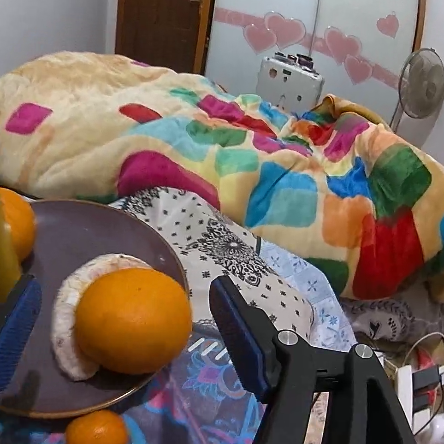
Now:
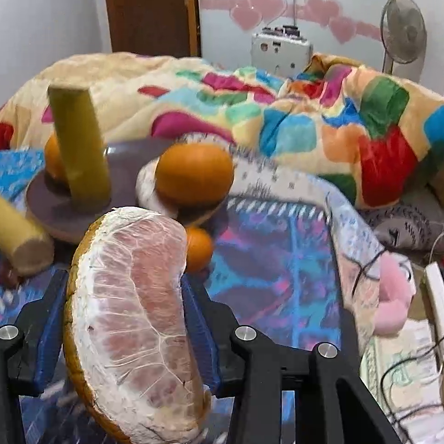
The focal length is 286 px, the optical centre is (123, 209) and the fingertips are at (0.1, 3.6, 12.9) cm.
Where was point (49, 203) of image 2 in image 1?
out of view
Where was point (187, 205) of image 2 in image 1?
[111, 371]
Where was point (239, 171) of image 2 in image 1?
[209, 278]
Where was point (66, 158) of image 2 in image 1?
out of view
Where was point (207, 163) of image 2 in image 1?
[147, 330]
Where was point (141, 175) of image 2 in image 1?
[63, 293]
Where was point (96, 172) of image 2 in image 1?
[0, 283]
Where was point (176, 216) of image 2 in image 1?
[93, 377]
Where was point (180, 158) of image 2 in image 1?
[108, 317]
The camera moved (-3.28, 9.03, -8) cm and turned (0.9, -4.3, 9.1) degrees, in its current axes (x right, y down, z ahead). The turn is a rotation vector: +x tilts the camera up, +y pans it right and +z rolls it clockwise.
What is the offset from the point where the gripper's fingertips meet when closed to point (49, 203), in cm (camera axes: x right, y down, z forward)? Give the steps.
Match in image 1: out of view, so can't triangulate
Depth by eye ≈ 26.7 cm
Right of the camera ≈ -7.1 cm
Down from the camera ≈ -0.7 cm
Offset = (right, down, depth) - fingertips = (-7.1, -0.7, 26.7) - (0.1, 3.6, 12.9) = (-7.2, -4.3, 13.8) cm
Is that point where the fingertips would close? no
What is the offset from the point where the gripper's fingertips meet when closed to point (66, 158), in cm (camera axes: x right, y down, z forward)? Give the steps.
Match in image 1: out of view, so can't triangulate
Depth by eye ≈ 23.4 cm
Right of the camera = (x - centre x) * depth / focal length = (66 - 123) * 23.4 / 286 = -4.7 cm
Down from the camera = (y - centre y) * depth / focal length = (158 - 209) * 23.4 / 286 = -4.2 cm
Offset = (right, down, depth) - fingertips = (-4.7, -4.2, 23.4) - (0.1, 3.6, 12.9) = (-4.8, -7.8, 10.5) cm
Is that point where the fingertips would close? no
